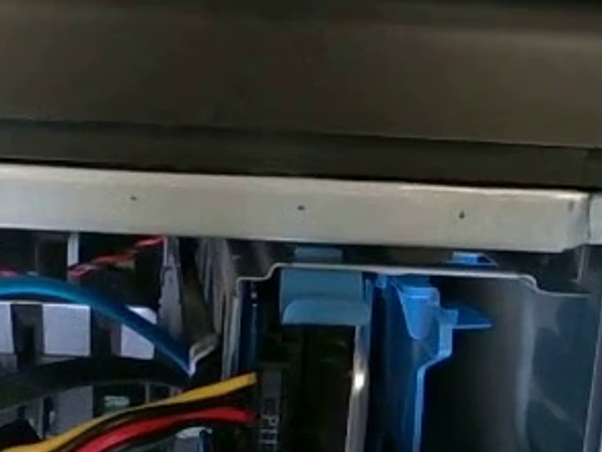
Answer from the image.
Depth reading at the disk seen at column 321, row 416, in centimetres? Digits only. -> 16.4
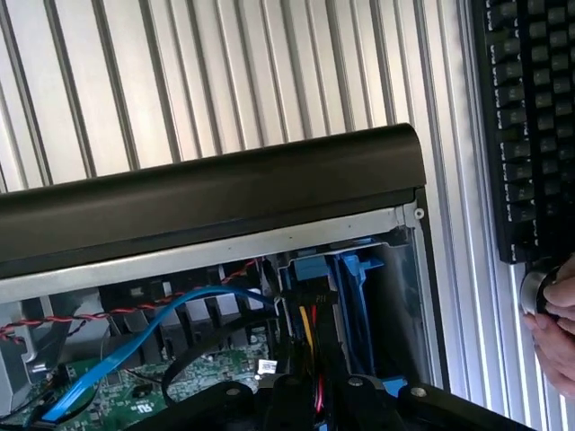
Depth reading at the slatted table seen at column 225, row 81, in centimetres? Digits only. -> 31.8
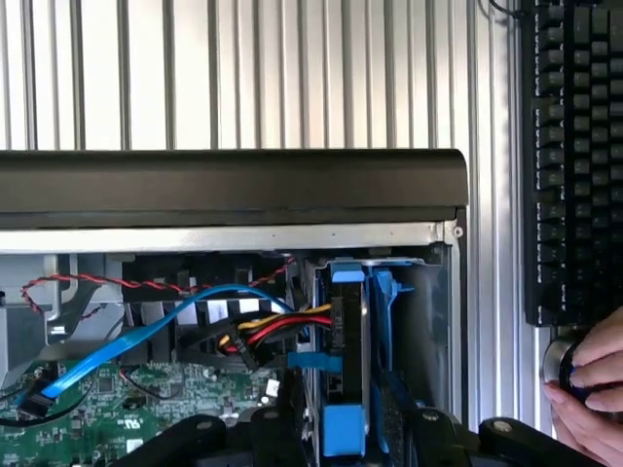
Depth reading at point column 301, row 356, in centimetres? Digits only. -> 19.0
